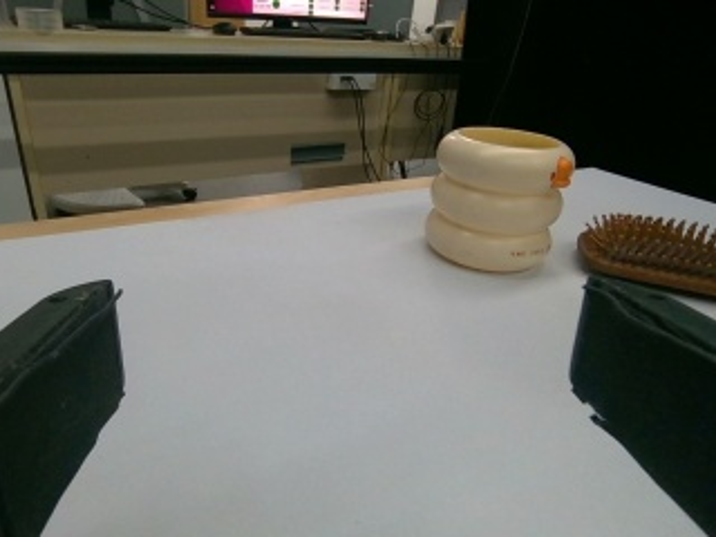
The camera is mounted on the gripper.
- Which side of the cup do I nudge, left or right, so it ends up farther from the middle of the image?
- Left.
- Suppose a camera move to centre the cup is too small. Which side of centre will the cup still be on, right or left?
- Right.
